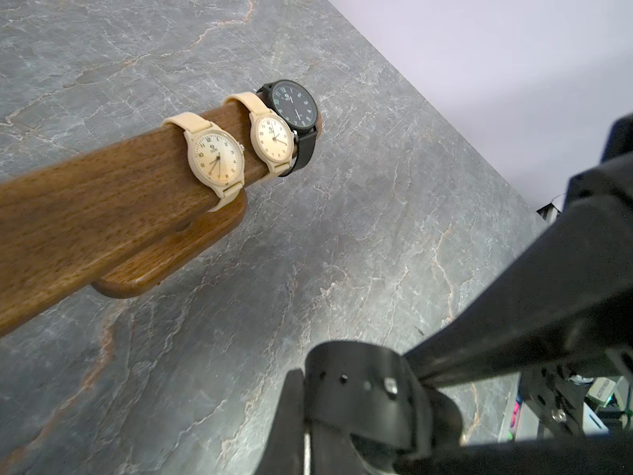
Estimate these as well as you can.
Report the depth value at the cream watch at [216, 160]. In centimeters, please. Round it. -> Approx. 15 centimeters.
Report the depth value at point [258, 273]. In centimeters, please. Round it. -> Approx. 22 centimeters.
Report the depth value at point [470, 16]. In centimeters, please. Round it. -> Approx. 48 centimeters.
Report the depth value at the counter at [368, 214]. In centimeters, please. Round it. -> Approx. 31 centimeters.
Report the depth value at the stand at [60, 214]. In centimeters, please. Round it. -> Approx. 11 centimeters.
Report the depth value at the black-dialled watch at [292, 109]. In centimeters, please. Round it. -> Approx. 20 centimeters.
